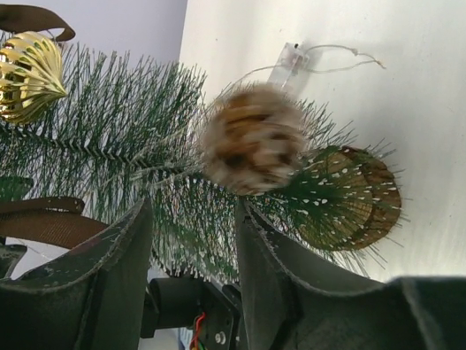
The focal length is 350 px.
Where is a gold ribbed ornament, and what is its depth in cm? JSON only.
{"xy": [23, 73], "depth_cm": 13.9}
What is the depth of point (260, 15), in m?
0.420
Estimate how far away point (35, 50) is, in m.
0.143
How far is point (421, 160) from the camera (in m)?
0.219
